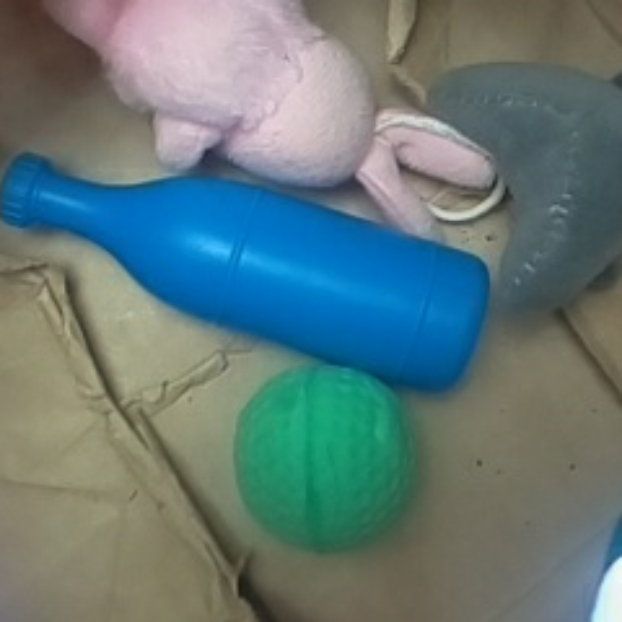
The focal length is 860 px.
Q1. For the bottle at pixel (257, 268) to reach the location of the ball at pixel (327, 454), what distances along the camera's left/right, up/down and forward/back are needed?
Options: 1.4 centimetres to the right, 3.7 centimetres up, 1.4 centimetres back | 1.4 centimetres to the right, 3.7 centimetres down, 1.4 centimetres back
A1. 1.4 centimetres to the right, 3.7 centimetres down, 1.4 centimetres back

Q2. In terms of width, is the ball smaller than 2 centimetres?
Options: No | Yes
A2. No

